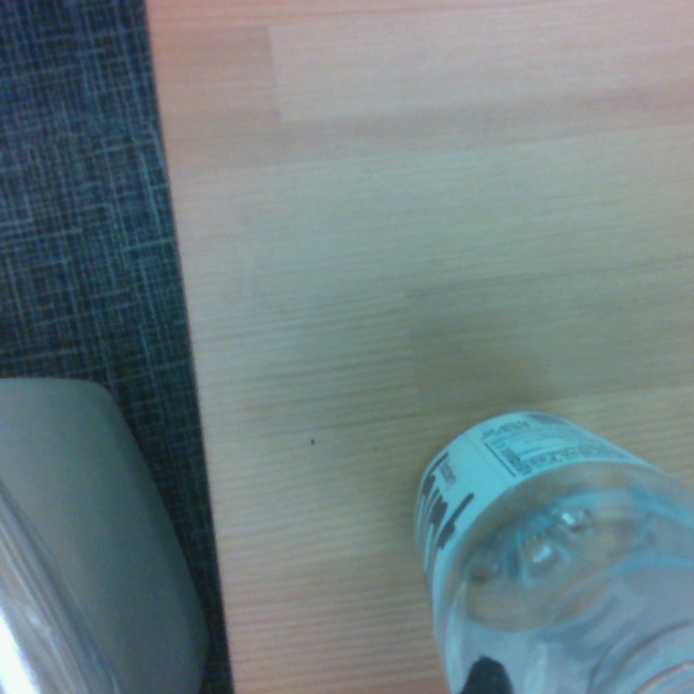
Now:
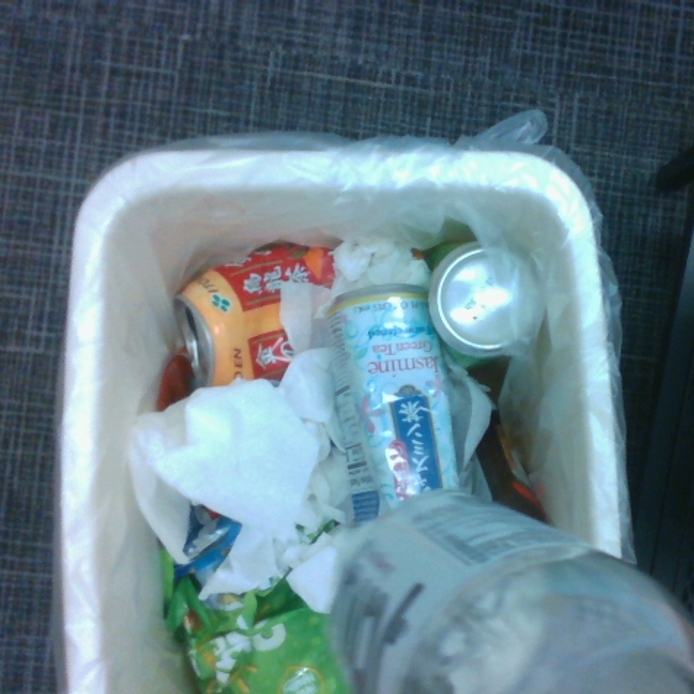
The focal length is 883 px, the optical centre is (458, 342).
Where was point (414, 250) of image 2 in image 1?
out of view
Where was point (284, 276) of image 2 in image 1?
out of view
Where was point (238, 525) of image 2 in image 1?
out of view
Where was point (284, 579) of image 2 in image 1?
out of view
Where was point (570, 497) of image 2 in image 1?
out of view
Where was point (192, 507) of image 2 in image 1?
out of view
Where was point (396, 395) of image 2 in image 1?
out of view
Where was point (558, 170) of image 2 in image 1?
out of view
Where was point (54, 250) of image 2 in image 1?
out of view
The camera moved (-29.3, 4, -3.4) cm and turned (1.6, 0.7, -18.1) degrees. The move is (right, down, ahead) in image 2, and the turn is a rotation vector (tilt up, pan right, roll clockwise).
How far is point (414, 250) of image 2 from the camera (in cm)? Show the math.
In image 1: out of view, so can't triangulate
Estimated depth: about 50.5 cm
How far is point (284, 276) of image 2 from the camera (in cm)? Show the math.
In image 1: out of view, so can't triangulate
Estimated depth: about 51.4 cm
